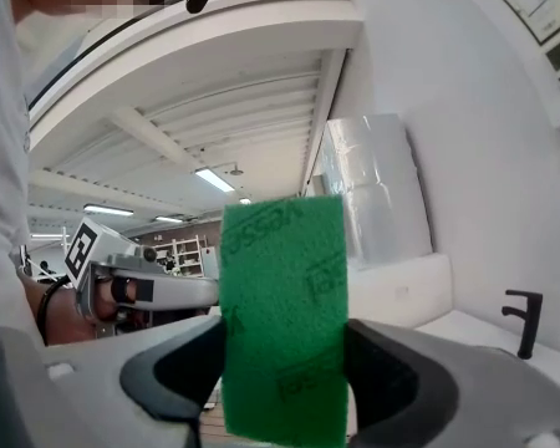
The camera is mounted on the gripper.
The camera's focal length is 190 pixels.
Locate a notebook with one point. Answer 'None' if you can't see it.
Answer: None
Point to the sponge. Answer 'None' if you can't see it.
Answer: (284, 316)
